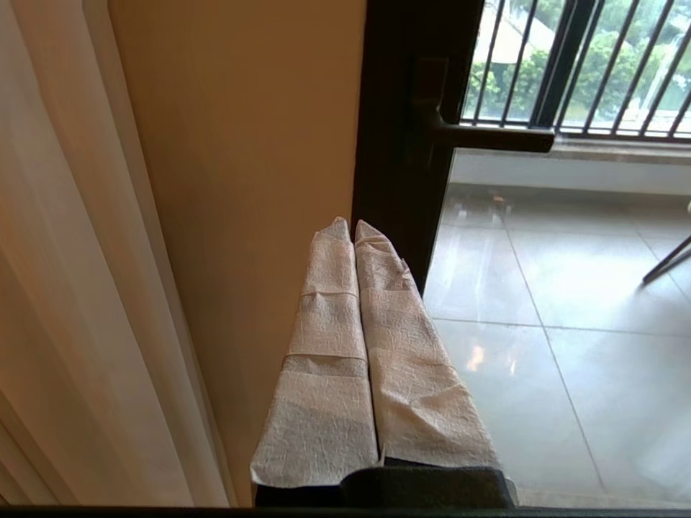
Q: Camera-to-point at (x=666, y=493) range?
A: 1.29 m
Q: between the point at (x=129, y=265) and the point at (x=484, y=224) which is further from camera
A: The point at (x=484, y=224)
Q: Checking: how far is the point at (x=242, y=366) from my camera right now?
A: 0.63 m
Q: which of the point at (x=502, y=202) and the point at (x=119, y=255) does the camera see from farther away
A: The point at (x=502, y=202)
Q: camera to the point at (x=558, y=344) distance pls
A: 1.66 m
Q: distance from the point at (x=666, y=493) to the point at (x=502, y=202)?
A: 1.33 m
